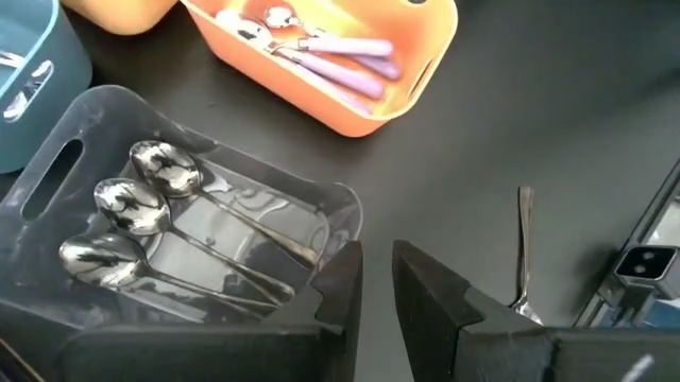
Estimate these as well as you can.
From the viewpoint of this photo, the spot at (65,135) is 21 cm away.
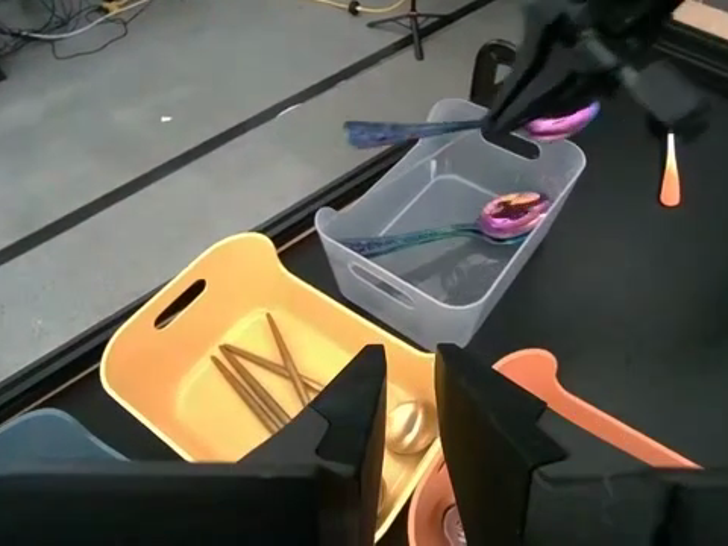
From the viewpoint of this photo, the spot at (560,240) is 44 cm away.
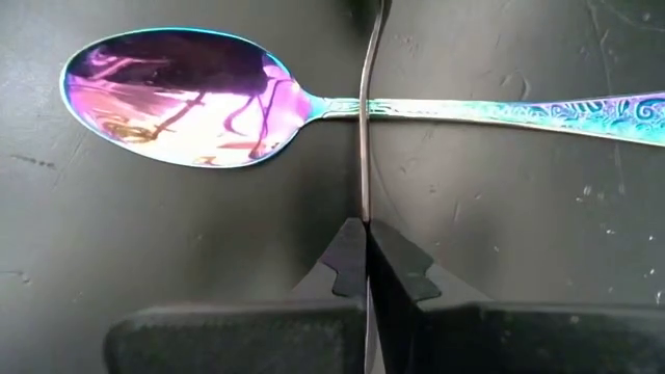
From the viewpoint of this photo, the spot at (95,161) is 12 cm away.
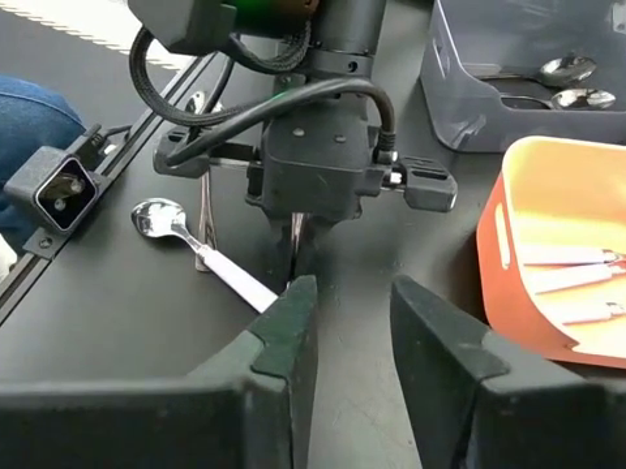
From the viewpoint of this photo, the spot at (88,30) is 165 cm away.
